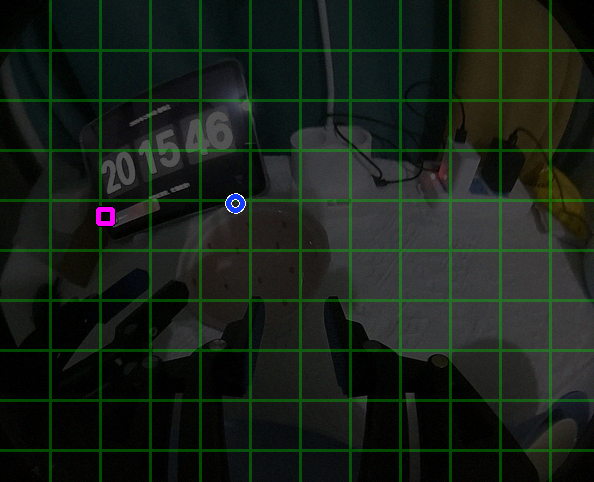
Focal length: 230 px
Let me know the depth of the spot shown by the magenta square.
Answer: 24.0 centimetres.
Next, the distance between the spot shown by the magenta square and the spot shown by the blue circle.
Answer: 21.7 centimetres.
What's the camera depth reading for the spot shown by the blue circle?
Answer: 20.0 centimetres.
